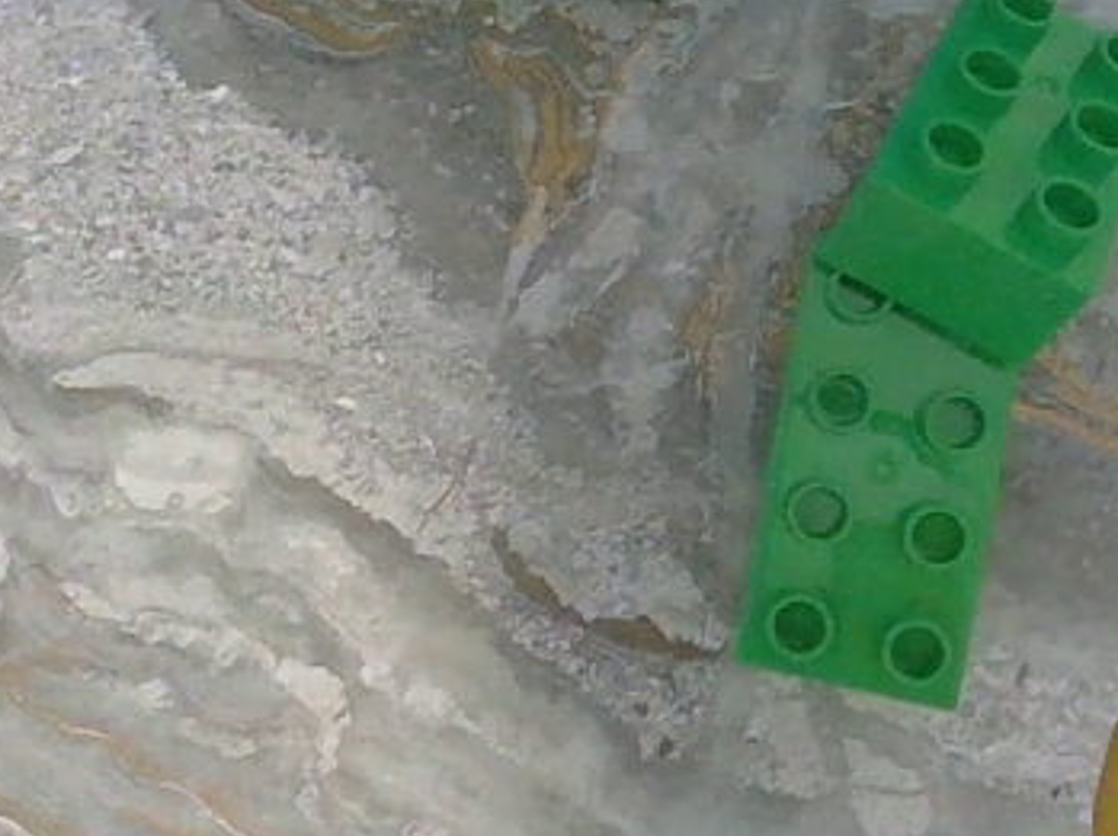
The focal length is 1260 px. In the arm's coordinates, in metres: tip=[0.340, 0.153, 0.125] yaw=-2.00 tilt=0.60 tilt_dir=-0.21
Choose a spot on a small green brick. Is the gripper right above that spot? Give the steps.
Small green brick: at (888, 453)
Going straight down, the gripper lands at: (611, 624)
Offset right in the image ~ 0.042 m
Offset up in the image ~ 0.026 m
Image right, in the arm's axes = (cos(yaw), sin(yaw)) = (cos(-2.00), sin(-2.00)) = (-0.416, -0.909)
Image up, in the arm's axes = (-sin(yaw), cos(yaw)) = (0.909, -0.416)
Move = offset right * image right + offset up * image up = 0.042 * (-0.416, -0.909) + 0.026 * (0.909, -0.416) = (0.006, -0.049) m
New position = tip + move = (0.340, 0.153) + (0.006, -0.049) = (0.346, 0.104) m
Distance to move = sqrt(0.006**2 + (-0.049)**2) = 0.049 m
Lined up (within 0.02 m)? 0.049 >= 0.02, so no
